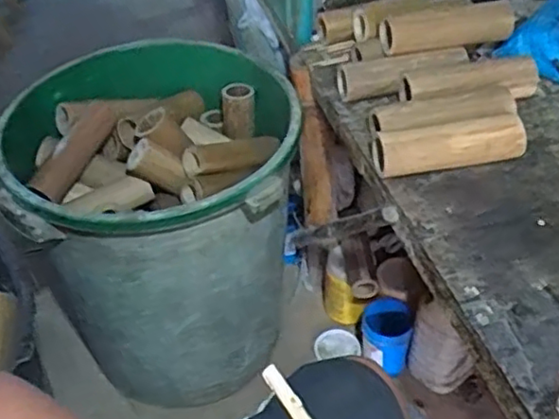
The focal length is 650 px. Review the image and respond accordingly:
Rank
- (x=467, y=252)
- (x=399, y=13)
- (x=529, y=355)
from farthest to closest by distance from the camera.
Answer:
(x=399, y=13), (x=467, y=252), (x=529, y=355)

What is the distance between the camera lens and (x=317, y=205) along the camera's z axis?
122.2cm

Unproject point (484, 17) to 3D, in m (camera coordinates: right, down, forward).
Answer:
(0.293, -0.275, 0.936)

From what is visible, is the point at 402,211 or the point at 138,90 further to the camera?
the point at 138,90

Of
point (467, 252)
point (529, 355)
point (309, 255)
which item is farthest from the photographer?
point (309, 255)

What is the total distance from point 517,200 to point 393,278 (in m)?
0.491

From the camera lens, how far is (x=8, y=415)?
1.172 ft

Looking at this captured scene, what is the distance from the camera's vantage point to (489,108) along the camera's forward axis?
0.824 metres

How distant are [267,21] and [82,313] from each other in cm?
68.0

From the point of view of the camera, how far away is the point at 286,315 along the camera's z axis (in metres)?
1.358

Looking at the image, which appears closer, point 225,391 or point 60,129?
point 60,129

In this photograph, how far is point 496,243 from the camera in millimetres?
744

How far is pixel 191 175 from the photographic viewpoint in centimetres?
96.5

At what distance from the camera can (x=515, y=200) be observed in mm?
787

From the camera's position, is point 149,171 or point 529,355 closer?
point 529,355

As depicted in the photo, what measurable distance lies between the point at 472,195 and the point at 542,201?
79 mm

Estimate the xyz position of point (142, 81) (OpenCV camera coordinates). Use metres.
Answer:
(-0.254, -0.236, 1.184)

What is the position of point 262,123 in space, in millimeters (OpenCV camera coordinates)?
(-35, -175, 1311)

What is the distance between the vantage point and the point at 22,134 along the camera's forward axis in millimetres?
1003

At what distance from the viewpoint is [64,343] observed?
1.337 m

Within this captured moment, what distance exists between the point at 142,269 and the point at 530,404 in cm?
50.9

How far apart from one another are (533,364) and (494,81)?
403 mm

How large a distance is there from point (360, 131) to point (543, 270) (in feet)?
1.033
